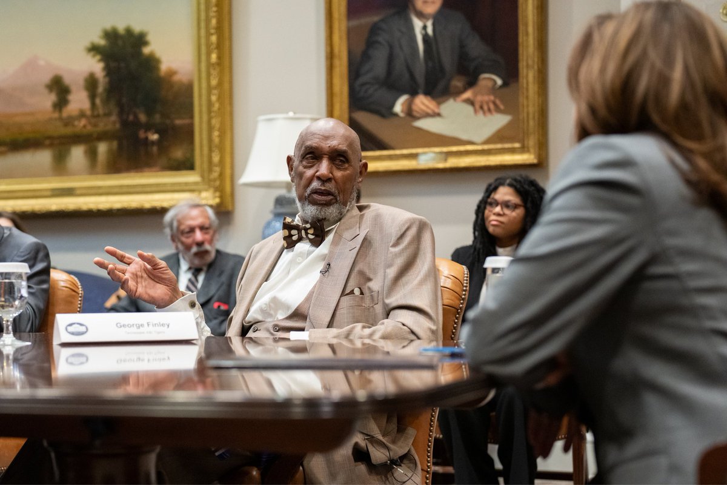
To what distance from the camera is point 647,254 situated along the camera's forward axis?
1302 mm

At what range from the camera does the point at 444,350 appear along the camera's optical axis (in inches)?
74.3

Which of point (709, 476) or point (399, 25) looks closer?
point (709, 476)

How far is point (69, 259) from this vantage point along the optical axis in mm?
6371

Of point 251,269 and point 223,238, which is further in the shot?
point 223,238

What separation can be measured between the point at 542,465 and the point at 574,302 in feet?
14.4

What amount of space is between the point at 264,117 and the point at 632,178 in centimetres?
423

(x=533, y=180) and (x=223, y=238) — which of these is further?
(x=223, y=238)

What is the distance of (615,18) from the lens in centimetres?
146

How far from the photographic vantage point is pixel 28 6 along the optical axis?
6.38 metres

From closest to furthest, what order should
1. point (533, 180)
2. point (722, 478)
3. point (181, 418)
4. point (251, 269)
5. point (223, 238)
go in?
point (722, 478)
point (181, 418)
point (251, 269)
point (533, 180)
point (223, 238)

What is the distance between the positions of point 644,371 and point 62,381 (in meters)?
1.04

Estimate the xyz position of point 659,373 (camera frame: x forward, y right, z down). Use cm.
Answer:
(130, 45, 20)

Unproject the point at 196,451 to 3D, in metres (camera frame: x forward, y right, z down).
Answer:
(2.36, -0.46, 0.58)

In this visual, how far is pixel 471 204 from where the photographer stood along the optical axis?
550 cm

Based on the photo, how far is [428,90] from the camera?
550 centimetres

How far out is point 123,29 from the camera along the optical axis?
6180 millimetres

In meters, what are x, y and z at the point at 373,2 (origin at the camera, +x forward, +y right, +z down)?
(5.62, 0.07, -1.59)

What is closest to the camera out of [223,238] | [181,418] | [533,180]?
[181,418]

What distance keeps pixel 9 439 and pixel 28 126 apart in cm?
383

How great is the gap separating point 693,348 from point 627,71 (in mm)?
454

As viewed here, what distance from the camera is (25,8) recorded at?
6.38 meters

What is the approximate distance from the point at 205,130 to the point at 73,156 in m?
1.11
